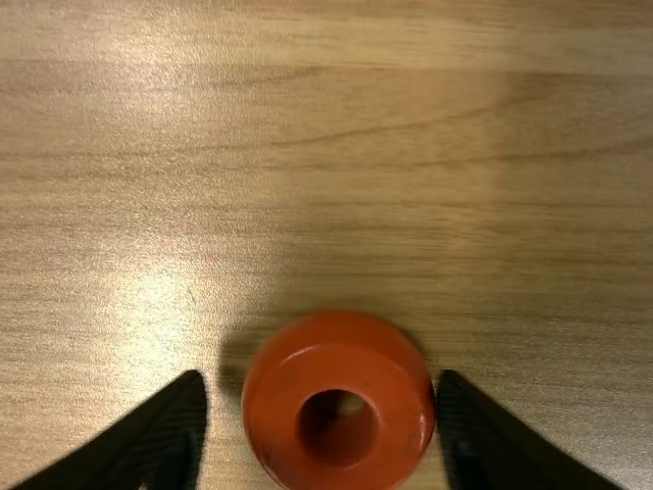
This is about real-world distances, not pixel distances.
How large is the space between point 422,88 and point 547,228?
1.76 inches

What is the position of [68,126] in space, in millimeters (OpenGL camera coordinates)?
(-63, 30, -97)

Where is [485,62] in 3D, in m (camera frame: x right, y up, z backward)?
(0.038, 0.043, -0.091)

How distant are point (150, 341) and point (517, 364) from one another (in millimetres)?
94

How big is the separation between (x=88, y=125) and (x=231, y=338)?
0.210 feet

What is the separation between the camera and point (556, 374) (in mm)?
99

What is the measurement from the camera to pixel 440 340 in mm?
99

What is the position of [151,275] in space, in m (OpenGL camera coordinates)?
(-0.043, -0.007, -0.101)

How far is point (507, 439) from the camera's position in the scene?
0.060 meters

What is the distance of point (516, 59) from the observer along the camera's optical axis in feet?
0.297

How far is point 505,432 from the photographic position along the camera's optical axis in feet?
0.204

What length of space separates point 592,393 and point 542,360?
0.61 inches

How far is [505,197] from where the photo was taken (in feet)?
0.309

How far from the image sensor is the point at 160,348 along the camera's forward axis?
0.103m

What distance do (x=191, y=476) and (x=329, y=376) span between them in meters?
0.037

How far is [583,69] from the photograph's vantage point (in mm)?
90

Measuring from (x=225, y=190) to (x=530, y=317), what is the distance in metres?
0.081

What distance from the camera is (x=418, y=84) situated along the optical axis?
9.2 cm
